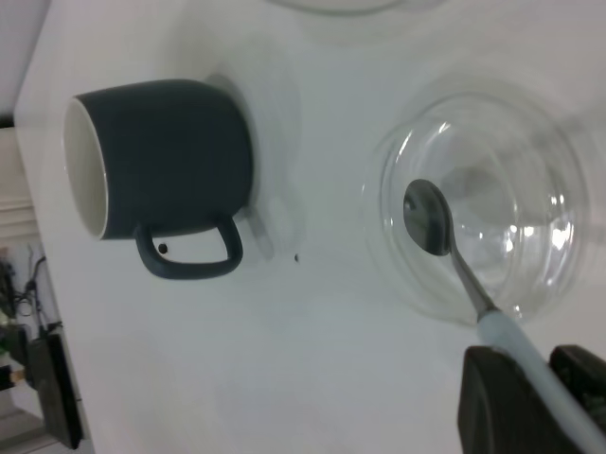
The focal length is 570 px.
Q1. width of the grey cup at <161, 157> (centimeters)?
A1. Maybe 11.2 centimeters.

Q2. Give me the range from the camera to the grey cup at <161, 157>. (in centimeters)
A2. The camera is 30.6 centimeters from the grey cup at <161, 157>.

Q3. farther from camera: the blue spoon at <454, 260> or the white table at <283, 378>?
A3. That would be the white table.

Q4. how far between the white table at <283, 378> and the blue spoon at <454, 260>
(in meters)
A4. That's roughly 0.175 meters.

